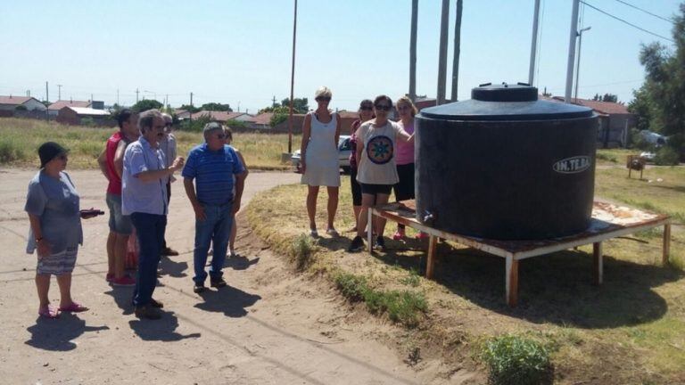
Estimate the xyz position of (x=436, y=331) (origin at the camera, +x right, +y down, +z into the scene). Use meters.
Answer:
(0.70, 1.04, 4.83)

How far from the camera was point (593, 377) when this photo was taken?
13.3 feet

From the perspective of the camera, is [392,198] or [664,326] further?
[392,198]

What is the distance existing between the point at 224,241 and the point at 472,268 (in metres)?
2.45

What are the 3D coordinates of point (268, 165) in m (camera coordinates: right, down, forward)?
(-2.69, -0.98, 23.39)

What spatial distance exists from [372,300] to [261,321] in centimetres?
100

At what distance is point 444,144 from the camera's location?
561 cm

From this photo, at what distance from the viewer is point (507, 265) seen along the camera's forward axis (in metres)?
5.11

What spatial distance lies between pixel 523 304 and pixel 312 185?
2956mm

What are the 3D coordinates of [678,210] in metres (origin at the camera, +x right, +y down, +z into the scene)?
(6.44, 0.35, 12.42)

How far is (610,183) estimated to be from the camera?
62.0 feet

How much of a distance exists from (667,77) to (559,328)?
21257mm

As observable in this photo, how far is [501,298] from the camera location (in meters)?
5.38

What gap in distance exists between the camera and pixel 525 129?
17.2 ft

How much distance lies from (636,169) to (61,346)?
21.4m

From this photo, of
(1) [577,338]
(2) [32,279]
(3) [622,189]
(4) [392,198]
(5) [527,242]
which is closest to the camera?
(1) [577,338]

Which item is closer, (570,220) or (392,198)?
(570,220)

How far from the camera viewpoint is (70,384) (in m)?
4.32

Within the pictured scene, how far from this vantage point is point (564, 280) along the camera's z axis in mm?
5949

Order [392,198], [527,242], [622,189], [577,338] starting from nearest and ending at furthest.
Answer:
1. [577,338]
2. [527,242]
3. [392,198]
4. [622,189]

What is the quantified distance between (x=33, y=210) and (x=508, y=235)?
12.8ft

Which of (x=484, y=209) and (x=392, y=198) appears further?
(x=392, y=198)

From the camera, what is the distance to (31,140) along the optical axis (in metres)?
25.7
